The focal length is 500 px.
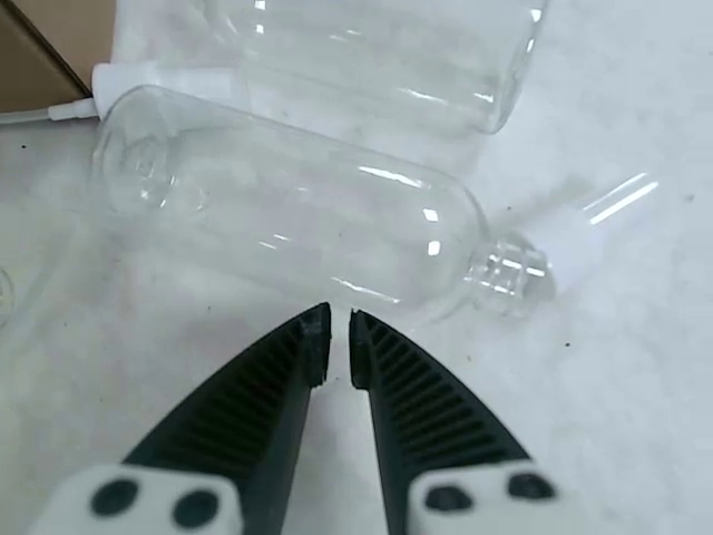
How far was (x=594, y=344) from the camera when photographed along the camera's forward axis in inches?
5.96

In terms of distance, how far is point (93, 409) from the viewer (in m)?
0.144

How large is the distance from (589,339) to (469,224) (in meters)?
0.050

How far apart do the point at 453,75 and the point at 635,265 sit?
8.7cm

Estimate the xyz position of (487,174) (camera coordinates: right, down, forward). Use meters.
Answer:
(0.039, -0.031, 0.164)

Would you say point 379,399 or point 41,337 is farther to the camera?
point 41,337

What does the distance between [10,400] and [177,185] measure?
3.09 inches

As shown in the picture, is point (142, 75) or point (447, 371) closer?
point (447, 371)

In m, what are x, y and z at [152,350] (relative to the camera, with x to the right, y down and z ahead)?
(-0.064, 0.024, 0.149)

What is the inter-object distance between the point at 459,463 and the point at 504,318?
76 mm

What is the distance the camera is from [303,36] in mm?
177

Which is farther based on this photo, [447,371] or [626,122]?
[626,122]

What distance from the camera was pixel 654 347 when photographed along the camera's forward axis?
0.152 m

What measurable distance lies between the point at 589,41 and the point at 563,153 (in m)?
0.046

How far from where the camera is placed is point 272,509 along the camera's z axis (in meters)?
0.088

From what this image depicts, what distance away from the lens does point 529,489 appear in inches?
2.97

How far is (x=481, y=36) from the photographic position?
178 millimetres

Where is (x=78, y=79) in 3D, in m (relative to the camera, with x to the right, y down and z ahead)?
(-0.086, -0.056, 0.149)

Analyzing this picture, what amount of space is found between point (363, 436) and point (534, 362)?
2.15 inches

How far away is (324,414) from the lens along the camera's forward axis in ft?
0.477

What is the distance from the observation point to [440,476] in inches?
3.09
